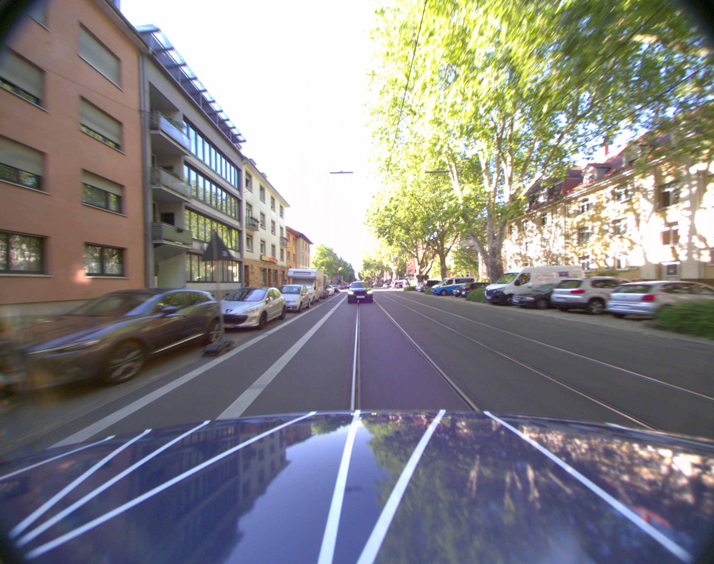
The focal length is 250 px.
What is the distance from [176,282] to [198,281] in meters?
1.83

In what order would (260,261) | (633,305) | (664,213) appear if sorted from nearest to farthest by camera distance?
1. (633,305)
2. (664,213)
3. (260,261)

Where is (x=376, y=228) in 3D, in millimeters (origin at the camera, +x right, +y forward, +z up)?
(2440, 34221, 7630)

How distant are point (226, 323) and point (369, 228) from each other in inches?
1211

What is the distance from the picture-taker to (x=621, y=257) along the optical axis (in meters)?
22.1

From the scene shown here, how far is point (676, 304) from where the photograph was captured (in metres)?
8.51

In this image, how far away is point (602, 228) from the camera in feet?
76.4

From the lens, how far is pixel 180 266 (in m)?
15.1

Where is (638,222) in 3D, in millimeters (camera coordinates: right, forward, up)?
(22633, 20240, 5001)

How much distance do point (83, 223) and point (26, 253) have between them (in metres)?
1.97

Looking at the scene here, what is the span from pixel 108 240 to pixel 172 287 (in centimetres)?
482

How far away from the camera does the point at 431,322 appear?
10536 millimetres

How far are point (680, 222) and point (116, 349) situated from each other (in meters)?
30.0

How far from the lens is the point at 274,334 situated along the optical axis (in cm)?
876

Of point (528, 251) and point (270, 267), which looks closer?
point (270, 267)

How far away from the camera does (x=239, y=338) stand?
811 cm

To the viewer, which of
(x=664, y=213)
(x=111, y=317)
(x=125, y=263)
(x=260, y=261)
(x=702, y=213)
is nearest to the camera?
(x=111, y=317)

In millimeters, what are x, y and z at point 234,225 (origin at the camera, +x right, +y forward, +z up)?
(-10615, 21431, 5025)

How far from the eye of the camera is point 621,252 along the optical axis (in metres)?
21.6

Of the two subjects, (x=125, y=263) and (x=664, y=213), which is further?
(x=664, y=213)

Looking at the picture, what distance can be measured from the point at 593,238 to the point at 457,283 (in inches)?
509

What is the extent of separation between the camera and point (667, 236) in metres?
19.4

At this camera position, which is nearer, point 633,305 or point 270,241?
point 633,305
